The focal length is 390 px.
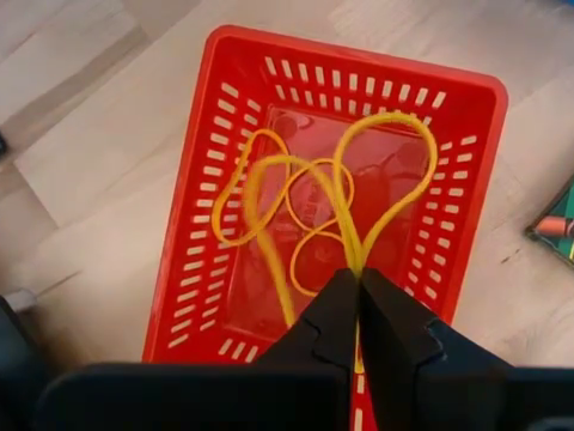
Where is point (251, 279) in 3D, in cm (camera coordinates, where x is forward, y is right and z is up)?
(20.8, -1.8, -3.4)

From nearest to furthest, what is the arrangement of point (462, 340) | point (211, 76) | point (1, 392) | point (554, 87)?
1. point (462, 340)
2. point (211, 76)
3. point (554, 87)
4. point (1, 392)

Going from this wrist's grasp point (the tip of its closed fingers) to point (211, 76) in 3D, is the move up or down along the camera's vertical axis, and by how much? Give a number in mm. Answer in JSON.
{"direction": "up", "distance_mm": 74}

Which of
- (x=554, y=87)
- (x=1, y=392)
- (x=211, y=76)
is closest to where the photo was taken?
(x=211, y=76)

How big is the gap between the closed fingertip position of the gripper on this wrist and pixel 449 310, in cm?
5.5

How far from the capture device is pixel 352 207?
19.6 centimetres

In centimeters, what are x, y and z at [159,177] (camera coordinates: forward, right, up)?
(21.8, -6.9, 2.1)

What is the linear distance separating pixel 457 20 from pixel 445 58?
0.019 m

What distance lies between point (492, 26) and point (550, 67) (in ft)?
0.114

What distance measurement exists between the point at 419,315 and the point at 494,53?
167mm

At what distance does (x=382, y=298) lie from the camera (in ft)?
0.271

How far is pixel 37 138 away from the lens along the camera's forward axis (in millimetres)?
230

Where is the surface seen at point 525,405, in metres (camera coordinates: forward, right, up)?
(0.034, 0.022, -0.018)

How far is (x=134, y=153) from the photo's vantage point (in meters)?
0.220

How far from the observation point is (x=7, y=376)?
211 millimetres

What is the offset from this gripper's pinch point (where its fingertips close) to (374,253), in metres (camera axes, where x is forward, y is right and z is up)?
(0.088, 0.026, 0.001)

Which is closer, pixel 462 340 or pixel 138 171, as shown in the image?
pixel 462 340

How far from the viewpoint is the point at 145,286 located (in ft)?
0.730

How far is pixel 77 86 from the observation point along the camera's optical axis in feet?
0.736

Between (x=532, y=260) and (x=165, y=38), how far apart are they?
22.4 cm

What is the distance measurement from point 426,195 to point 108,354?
19.7cm

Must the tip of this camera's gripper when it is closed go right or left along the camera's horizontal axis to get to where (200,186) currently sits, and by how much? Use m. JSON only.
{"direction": "left", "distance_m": 0.055}

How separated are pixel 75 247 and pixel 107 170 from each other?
0.048 m

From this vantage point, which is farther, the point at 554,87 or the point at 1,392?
the point at 1,392

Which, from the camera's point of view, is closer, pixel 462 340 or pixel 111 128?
pixel 462 340

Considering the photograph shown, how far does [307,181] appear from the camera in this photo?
0.200 m

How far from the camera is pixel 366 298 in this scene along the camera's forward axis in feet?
0.285
